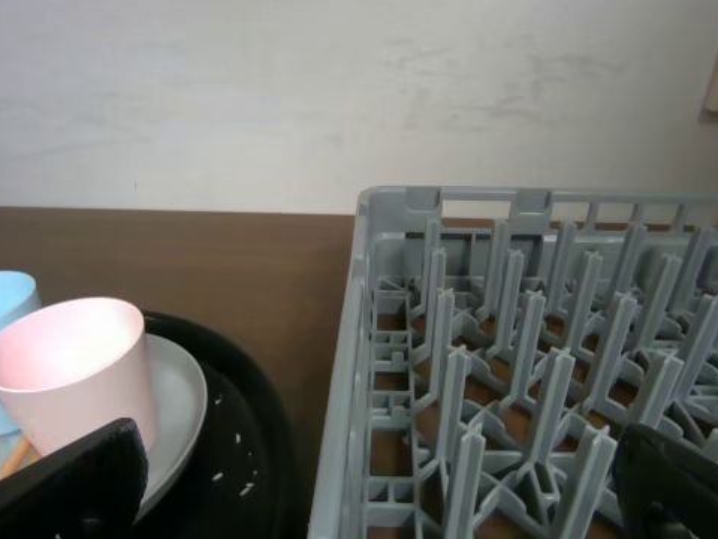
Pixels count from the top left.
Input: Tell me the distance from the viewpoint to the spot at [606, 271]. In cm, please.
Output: 42.2 cm or so.
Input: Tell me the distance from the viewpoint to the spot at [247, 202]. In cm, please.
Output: 63.6 cm or so.
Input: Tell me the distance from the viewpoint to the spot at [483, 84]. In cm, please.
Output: 54.9 cm or so.
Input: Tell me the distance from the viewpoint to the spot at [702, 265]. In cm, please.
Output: 42.0 cm or so.
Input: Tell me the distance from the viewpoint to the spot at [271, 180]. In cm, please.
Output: 61.9 cm or so.
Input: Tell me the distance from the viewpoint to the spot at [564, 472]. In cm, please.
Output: 27.1 cm or so.
